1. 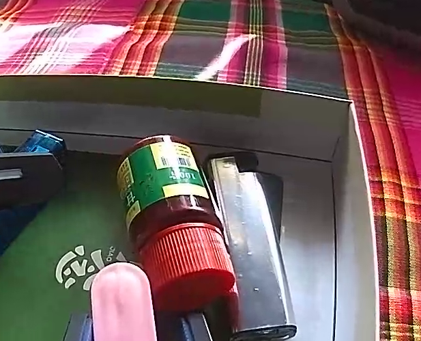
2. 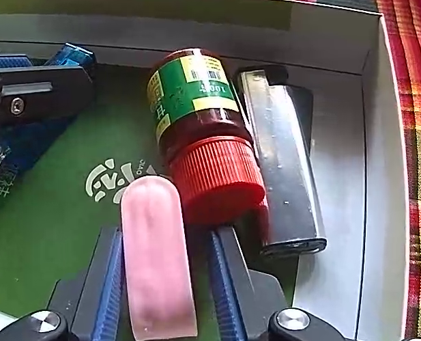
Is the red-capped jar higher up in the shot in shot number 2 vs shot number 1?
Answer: yes
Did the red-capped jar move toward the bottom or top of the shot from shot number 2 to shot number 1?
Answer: bottom
